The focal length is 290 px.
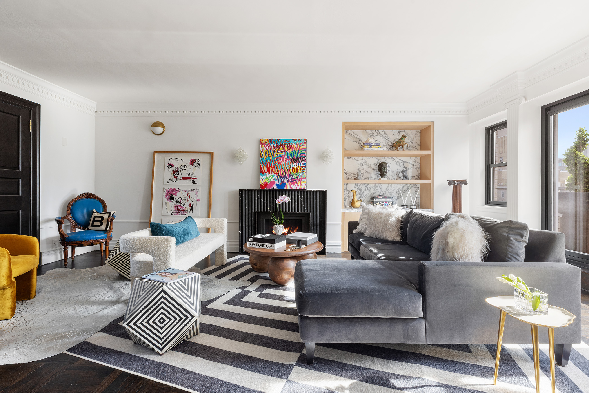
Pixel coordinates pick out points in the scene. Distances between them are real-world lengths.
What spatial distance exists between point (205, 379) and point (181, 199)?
3740 millimetres

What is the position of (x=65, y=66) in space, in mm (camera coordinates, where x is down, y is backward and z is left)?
(-1511, -3398, 2657)

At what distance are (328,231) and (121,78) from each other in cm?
367

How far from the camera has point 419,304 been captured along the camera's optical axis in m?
1.62

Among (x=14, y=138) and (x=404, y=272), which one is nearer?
(x=404, y=272)

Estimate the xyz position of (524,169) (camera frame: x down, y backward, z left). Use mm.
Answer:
(-330, -3625, -2851)

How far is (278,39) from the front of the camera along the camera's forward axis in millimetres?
2754

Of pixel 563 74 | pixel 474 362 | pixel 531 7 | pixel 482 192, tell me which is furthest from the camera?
pixel 482 192

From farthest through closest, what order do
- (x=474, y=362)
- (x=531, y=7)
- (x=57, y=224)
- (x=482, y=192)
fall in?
(x=482, y=192) > (x=57, y=224) > (x=531, y=7) > (x=474, y=362)

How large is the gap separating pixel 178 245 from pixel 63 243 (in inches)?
76.8

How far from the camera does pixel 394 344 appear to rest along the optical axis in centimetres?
190

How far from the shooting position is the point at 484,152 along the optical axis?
15.4 feet

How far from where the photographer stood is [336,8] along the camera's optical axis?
228 centimetres

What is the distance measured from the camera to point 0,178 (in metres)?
3.35

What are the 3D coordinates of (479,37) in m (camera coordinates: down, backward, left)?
(-1.47, -2.71, -1.72)

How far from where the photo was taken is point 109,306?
2.47 m

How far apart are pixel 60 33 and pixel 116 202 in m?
2.89

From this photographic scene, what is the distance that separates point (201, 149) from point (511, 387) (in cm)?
470

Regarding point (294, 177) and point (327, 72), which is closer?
point (327, 72)

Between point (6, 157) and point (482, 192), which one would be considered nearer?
point (6, 157)

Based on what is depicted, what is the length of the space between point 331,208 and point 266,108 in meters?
1.99

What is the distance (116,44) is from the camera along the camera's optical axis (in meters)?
2.84

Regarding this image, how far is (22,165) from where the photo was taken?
11.8ft
